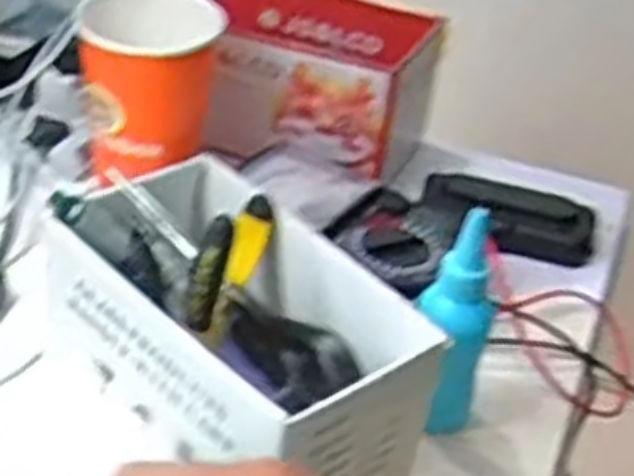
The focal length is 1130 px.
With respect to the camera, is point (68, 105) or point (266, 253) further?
point (68, 105)

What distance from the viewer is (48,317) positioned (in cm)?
59.1

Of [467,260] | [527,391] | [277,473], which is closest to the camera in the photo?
[277,473]

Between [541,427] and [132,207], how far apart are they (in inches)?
9.13

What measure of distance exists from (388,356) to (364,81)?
0.235m

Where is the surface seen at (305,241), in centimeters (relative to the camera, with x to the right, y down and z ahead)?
(-0.6, 0.2, 54.5)

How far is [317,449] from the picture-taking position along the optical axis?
46.3cm

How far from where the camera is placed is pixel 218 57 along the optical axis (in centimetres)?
74.0

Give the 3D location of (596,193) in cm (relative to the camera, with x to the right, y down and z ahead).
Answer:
(17.9, -2.9, 76.3)

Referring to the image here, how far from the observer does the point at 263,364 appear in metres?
0.526

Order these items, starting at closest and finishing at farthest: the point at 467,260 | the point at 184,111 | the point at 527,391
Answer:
the point at 467,260 < the point at 527,391 < the point at 184,111

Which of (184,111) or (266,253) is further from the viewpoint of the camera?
(184,111)

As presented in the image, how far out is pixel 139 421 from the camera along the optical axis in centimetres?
52.4

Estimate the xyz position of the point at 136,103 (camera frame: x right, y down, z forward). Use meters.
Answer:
(-0.104, -0.078, 0.646)

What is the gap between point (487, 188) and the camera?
0.721 metres

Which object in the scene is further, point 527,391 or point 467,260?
point 527,391

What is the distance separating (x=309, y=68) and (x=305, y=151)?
0.059 m

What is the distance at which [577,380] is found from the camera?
24.79 inches

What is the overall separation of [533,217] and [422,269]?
11.8 centimetres

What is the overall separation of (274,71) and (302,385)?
11.17 inches

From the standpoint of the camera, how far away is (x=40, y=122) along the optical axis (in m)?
0.771

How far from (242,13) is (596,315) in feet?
1.094

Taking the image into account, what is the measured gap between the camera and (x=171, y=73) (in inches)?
25.06
